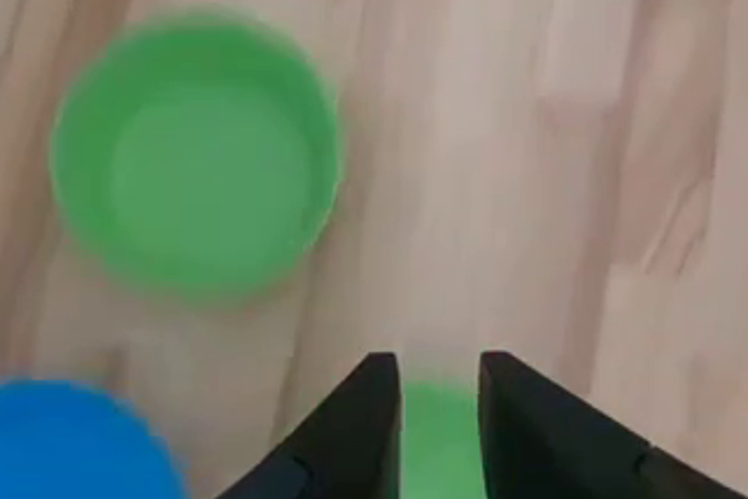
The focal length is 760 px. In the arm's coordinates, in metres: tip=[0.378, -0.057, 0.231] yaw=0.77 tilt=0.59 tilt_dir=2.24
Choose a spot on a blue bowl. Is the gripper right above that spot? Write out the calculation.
Blue bowl: pixel (24, 469)
Where the gripper would land: (364, 430)
Error right in the picture ≈ -0.146 m
Error up in the picture ≈ -0.017 m
Picture right, in the arm's axes = (cos(yaw), sin(yaw)) = (cos(0.77), sin(0.77)) = (0.718, 0.696)
Picture up, in the arm's axes = (-sin(yaw), cos(yaw)) = (-0.696, 0.718)
Move = error right * picture right + error up * picture up = -0.146 * (0.718, 0.696) + (-0.017) * (-0.696, 0.718) = (-0.093, -0.114) m
Goal = tip + move = (0.378, -0.057) + (-0.093, -0.114) = (0.285, -0.171) m
Length of the move = sqrt((-0.093)^2 + (-0.114)^2) = 0.147 m
Lined up (within 0.02 m)? 0.147 >= 0.02, so no
